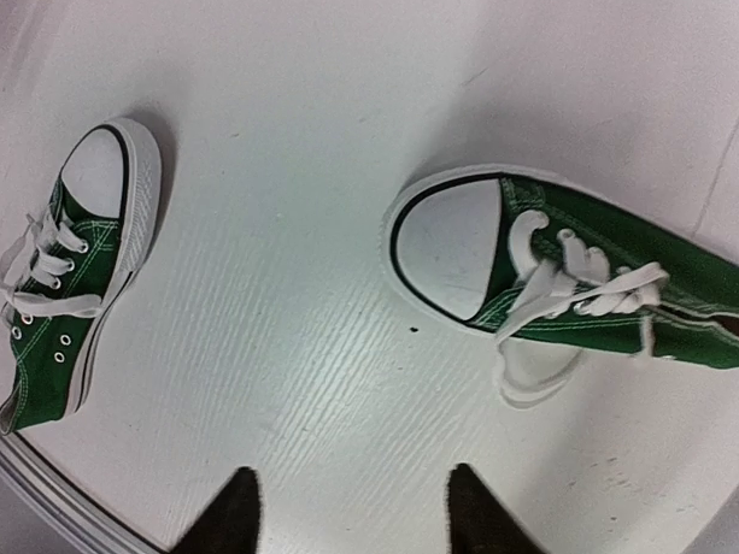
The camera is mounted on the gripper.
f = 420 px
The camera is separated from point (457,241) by 19.6 centimetres.
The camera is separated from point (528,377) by 23.9 centimetres.
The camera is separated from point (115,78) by 24.3 centimetres.
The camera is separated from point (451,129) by 22.4 centimetres.
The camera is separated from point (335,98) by 22.9 centimetres.
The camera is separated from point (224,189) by 24.5 centimetres.
